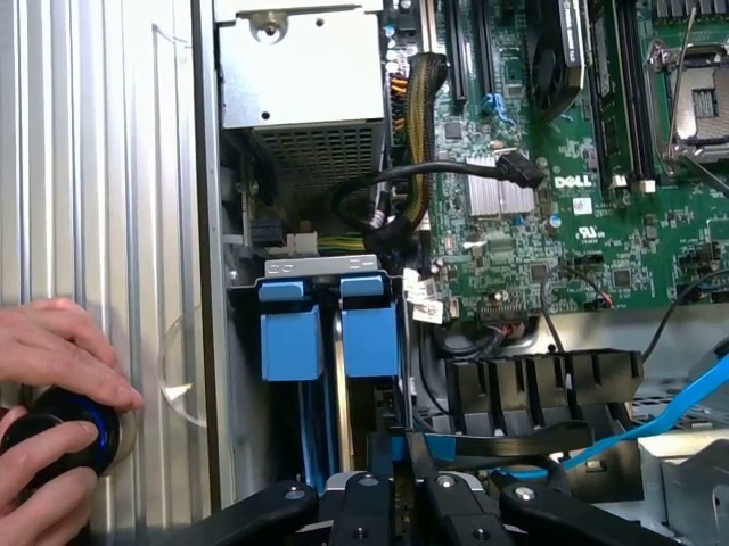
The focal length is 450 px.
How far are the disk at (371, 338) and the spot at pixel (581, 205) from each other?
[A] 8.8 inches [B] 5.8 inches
A
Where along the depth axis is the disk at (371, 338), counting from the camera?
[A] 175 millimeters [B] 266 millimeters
A
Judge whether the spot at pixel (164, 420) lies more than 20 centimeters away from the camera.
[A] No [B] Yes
B
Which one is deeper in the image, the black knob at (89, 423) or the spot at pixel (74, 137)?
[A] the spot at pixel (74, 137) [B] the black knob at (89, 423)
A
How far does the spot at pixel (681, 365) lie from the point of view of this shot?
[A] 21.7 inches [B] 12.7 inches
B
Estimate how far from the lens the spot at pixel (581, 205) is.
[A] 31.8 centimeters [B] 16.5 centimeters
A
